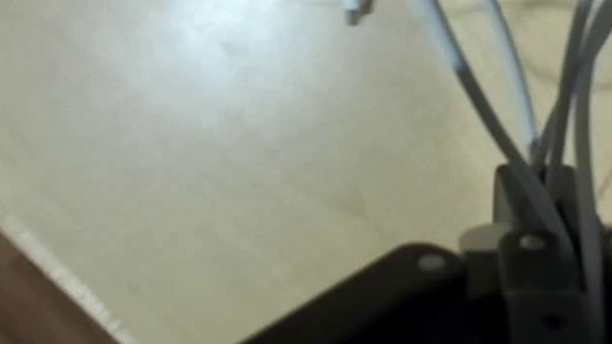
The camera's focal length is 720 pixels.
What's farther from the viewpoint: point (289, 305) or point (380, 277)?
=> It's point (289, 305).
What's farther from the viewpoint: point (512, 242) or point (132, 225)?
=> It's point (132, 225).
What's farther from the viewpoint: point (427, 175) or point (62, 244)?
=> It's point (62, 244).
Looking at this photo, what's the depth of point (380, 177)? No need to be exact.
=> I'd estimate 37 cm.
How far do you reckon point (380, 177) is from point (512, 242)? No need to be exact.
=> Around 24 cm.
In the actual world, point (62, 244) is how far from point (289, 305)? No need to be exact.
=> ~13 cm
